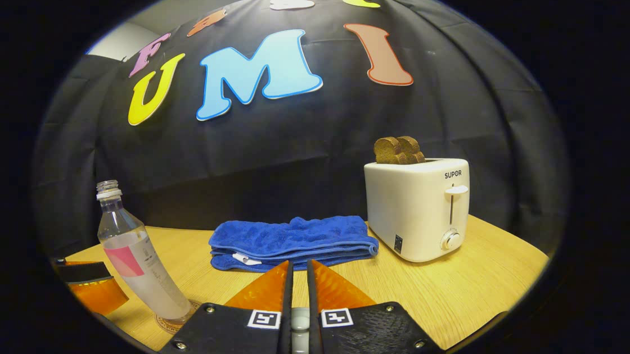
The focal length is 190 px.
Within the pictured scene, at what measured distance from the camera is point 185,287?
159mm

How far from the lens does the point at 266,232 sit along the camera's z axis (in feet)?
1.039

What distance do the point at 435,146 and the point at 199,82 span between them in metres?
0.660

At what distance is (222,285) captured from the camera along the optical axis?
182mm

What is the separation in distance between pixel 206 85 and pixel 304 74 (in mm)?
261

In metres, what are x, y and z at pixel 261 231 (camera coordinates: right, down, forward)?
(-0.101, 0.119, 0.321)

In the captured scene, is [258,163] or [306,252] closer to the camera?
[306,252]

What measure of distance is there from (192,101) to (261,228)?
16.46 inches

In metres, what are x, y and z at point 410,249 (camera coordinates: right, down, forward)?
(0.129, 0.105, 0.196)

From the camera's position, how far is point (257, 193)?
1.295 ft

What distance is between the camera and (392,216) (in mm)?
245

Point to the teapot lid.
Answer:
(300, 323)

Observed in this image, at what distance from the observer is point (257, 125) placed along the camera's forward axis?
0.371 meters

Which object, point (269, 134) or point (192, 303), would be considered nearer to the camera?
point (192, 303)

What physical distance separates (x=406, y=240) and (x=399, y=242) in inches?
0.88

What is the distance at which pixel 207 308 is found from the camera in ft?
0.175

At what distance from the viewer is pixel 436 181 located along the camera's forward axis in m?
0.173

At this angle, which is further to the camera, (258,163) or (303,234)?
(258,163)
